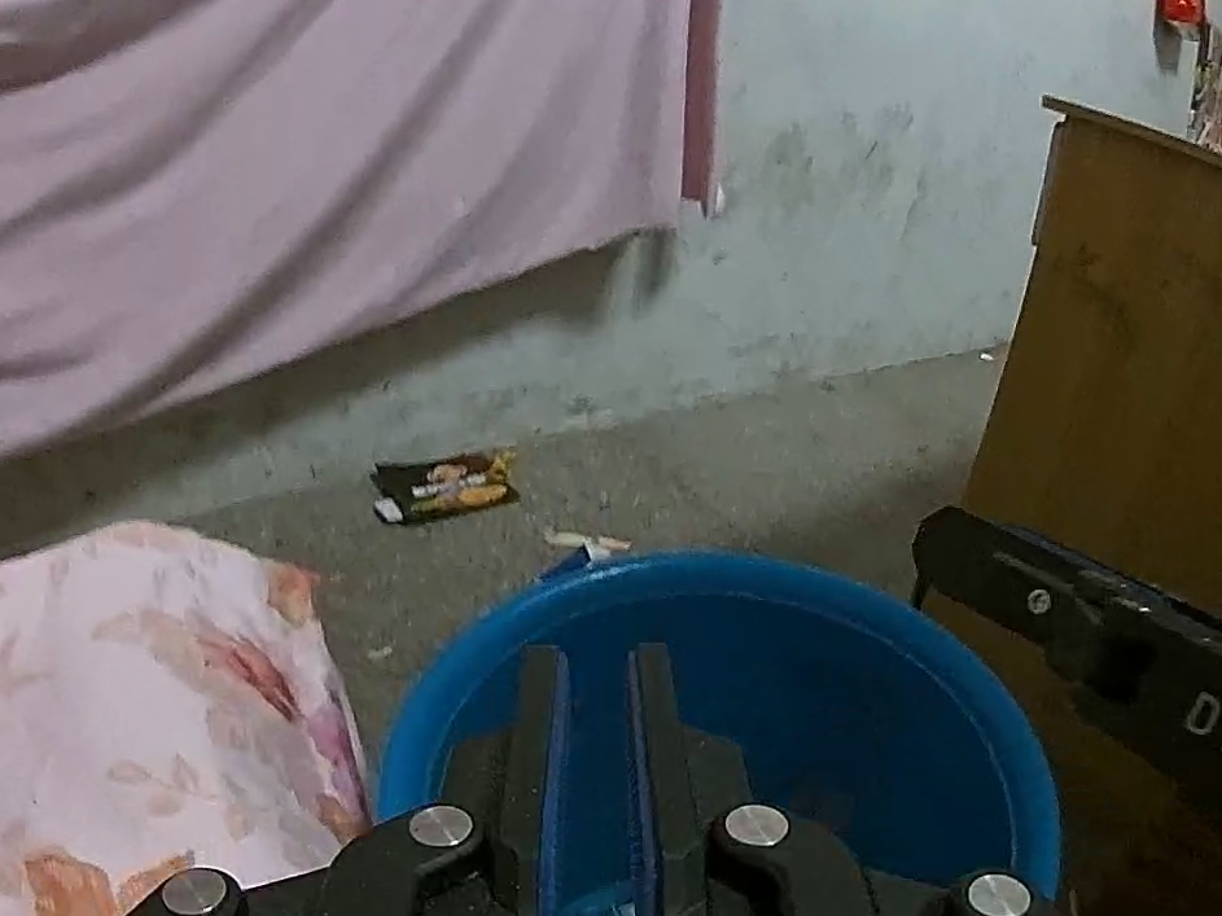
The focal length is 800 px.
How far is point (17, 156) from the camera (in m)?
0.726
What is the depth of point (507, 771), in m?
0.086
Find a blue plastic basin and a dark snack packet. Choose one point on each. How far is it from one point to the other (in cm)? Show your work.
Blue plastic basin: pixel (841, 670), depth ≈ 38.0 cm
Dark snack packet: pixel (445, 487), depth ≈ 125.3 cm
Difference across the image ≈ 35.8 cm
Depth difference = 125.3 - 38.0 = 87.3 cm
Straight-line distance = sqrt(difference across the image^2 + depth difference^2) = sqrt(35.8^2 + 87.3^2) = 94.4 cm
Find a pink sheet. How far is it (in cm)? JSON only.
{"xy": [128, 87], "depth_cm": 76.6}
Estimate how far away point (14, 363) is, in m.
0.799
